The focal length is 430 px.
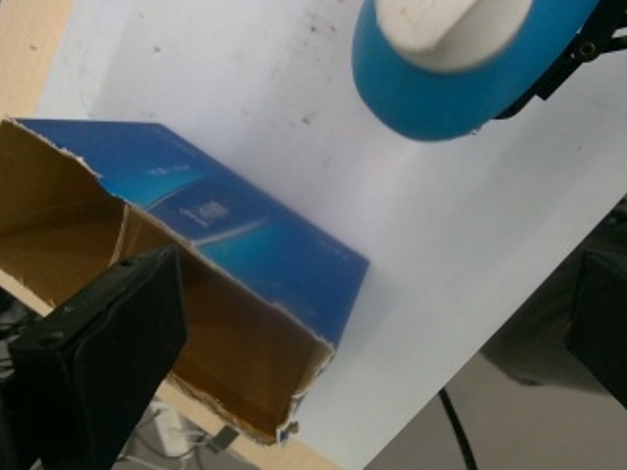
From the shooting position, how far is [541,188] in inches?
13.97

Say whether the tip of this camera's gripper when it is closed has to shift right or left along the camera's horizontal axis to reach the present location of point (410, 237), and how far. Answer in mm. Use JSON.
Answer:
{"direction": "right", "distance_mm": 76}

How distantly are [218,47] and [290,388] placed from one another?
30.3 cm

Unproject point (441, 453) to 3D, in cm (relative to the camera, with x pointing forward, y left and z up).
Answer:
(119.5, -36.8, -62.6)

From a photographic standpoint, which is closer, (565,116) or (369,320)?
(565,116)

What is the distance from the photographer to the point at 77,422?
6.3 cm

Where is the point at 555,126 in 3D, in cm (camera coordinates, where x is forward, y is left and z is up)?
(34.0, -19.9, 8.9)

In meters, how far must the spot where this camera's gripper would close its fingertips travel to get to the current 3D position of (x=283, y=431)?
0.213

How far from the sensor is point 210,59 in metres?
0.391

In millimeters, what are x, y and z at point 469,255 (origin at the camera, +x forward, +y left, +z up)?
(384, -143, -19)

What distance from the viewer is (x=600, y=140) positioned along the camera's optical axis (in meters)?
0.335

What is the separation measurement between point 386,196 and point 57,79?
0.347 metres

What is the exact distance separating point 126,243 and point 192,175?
0.091 m

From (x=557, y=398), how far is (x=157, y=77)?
3.834 feet

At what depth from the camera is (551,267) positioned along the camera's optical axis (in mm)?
370

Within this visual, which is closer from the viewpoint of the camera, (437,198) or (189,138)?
(437,198)

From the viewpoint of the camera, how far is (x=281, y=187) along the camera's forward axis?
40.7cm

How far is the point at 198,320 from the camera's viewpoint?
13.96 inches

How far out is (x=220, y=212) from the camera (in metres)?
0.320

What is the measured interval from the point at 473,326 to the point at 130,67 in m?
0.410

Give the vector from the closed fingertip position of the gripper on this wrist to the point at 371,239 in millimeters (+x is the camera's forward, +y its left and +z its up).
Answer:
(288, -40, 3)

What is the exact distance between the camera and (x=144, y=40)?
401mm

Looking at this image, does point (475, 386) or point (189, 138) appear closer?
point (189, 138)

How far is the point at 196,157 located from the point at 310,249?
0.450 feet

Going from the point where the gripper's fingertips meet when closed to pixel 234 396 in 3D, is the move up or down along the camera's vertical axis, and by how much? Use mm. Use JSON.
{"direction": "down", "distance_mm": 108}

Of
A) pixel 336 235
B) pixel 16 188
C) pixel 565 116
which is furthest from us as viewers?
pixel 336 235

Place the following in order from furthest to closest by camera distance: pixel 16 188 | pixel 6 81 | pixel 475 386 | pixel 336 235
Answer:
pixel 475 386 → pixel 6 81 → pixel 336 235 → pixel 16 188
